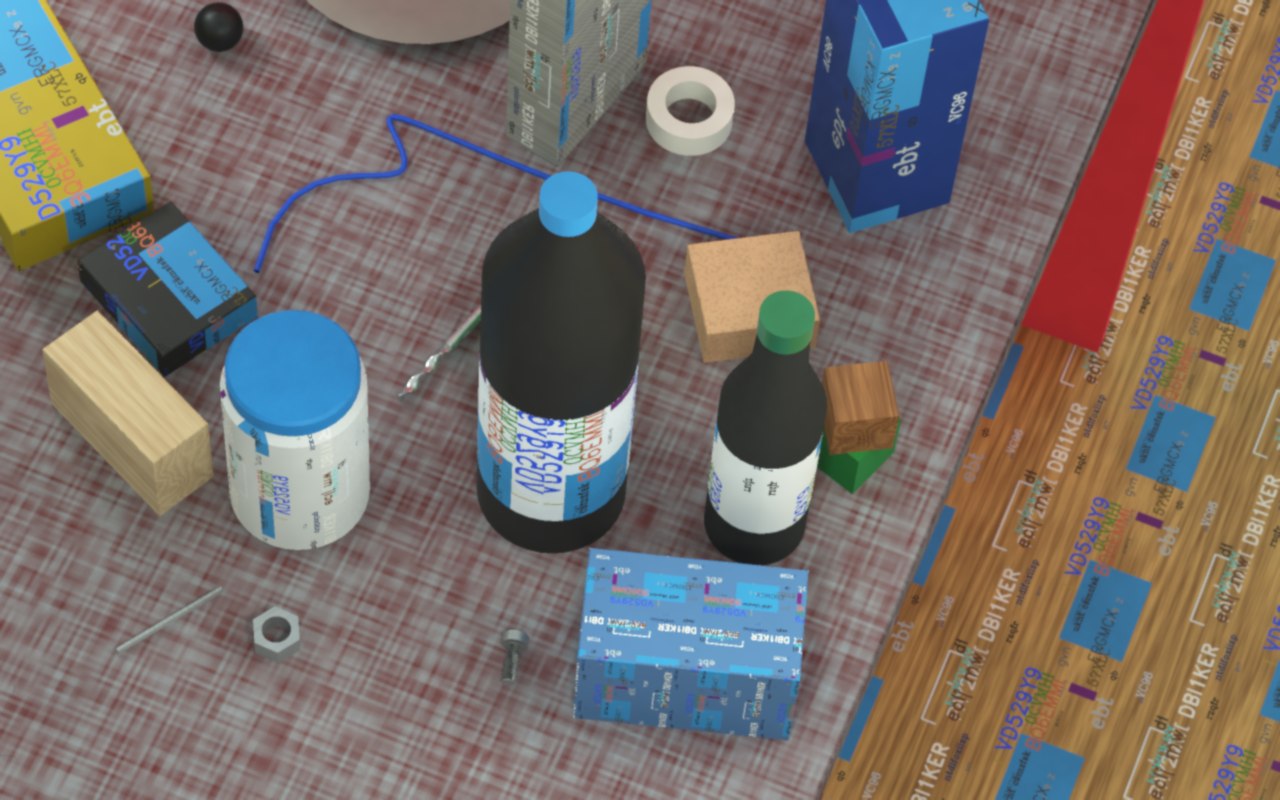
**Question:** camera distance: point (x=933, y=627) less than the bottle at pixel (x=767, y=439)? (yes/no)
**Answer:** no

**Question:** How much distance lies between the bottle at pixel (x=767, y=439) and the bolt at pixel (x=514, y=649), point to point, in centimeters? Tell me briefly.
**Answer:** The distance from the bottle at pixel (x=767, y=439) to the bolt at pixel (x=514, y=649) is 20 centimeters.

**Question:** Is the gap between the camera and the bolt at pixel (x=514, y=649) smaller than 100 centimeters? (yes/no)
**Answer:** no

